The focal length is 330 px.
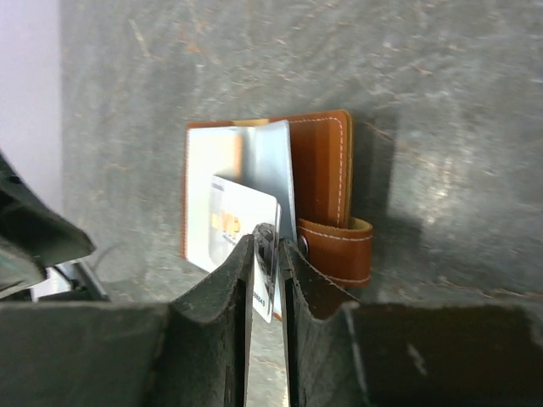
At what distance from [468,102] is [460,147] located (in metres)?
0.016

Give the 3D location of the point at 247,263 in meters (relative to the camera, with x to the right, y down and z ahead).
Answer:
(-0.008, 0.019, 0.111)

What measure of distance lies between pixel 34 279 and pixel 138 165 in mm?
177

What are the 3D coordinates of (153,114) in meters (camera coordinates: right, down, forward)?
(-0.107, -0.082, 0.302)

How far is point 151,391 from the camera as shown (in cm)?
2.9

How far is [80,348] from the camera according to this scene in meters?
0.031

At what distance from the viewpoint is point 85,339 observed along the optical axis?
32mm

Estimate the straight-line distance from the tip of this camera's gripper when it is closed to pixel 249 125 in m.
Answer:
0.074

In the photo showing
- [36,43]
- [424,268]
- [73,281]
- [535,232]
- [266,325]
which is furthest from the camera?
[36,43]

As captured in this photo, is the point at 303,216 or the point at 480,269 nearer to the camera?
the point at 480,269

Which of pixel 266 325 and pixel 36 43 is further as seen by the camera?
pixel 36 43

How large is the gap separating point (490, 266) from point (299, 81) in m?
0.118

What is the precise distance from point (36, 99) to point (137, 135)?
0.442m

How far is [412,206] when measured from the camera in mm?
130

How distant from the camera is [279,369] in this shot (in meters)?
0.193

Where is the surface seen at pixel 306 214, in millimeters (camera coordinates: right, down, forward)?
(16, 4, 146)

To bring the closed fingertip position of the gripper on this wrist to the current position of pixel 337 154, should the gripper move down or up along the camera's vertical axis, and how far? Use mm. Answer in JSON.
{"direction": "up", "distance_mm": 37}

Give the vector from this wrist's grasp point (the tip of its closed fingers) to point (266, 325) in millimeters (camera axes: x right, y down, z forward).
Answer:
(0, 55, 50)

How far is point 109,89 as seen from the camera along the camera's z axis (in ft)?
1.274

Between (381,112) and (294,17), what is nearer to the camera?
(381,112)

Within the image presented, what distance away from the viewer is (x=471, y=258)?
4.53 inches

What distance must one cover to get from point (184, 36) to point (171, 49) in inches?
0.87

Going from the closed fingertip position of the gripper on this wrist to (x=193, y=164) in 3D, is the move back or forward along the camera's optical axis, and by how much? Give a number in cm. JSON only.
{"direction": "forward", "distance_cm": 7.2}

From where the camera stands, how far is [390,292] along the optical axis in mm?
138

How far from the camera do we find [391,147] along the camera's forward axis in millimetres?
135

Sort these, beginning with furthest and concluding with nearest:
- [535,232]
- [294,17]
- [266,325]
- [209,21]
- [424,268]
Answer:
[209,21] → [266,325] → [294,17] → [424,268] → [535,232]

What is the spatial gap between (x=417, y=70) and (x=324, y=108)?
4.5 centimetres
